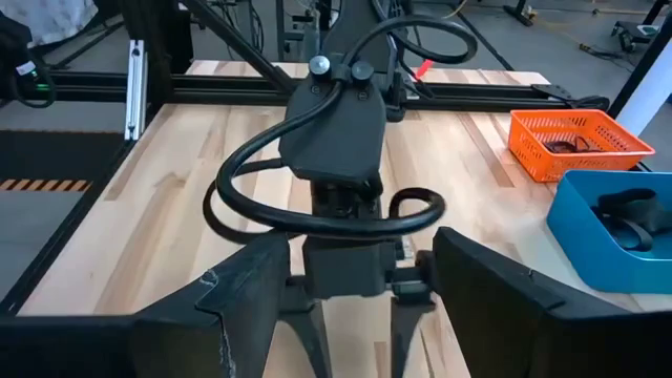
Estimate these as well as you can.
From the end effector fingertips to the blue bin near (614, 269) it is thirty-four centimetres.
